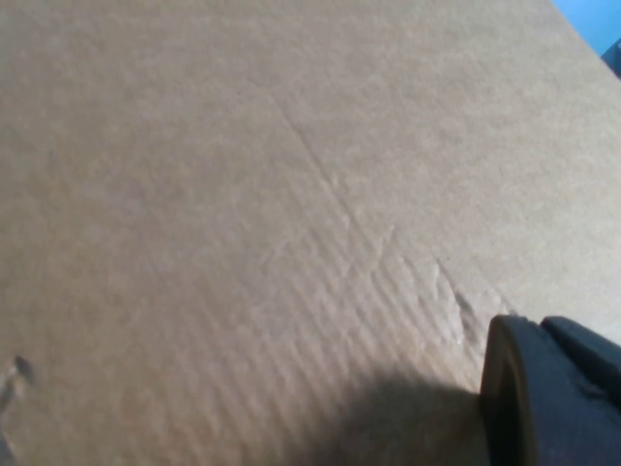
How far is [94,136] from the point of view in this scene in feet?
0.42

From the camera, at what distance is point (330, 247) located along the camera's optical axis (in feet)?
0.44

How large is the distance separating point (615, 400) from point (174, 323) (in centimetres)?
7.6

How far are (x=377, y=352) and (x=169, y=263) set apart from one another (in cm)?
4.7

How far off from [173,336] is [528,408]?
64 millimetres

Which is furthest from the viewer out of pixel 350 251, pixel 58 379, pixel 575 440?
pixel 350 251

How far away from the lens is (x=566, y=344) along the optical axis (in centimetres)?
10.1

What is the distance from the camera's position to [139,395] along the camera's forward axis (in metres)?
0.10

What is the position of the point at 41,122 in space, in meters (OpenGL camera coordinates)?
(-0.056, 0.025, -0.126)

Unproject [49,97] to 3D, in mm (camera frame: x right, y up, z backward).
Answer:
(-56, 31, -130)

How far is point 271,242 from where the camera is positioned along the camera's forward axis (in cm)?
13.1

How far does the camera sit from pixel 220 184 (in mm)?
134

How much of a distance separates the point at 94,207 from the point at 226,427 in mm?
52

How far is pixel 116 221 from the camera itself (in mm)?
120

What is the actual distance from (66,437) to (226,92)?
89mm

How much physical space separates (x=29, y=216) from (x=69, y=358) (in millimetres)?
30

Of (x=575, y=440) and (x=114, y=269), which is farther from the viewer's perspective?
(x=114, y=269)

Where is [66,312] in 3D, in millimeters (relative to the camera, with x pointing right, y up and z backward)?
(-43, -13, -108)

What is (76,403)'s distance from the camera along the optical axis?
101 millimetres

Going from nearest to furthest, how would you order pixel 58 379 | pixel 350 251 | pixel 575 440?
pixel 575 440 → pixel 58 379 → pixel 350 251

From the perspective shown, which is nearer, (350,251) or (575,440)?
(575,440)

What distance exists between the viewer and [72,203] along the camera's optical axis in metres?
0.12
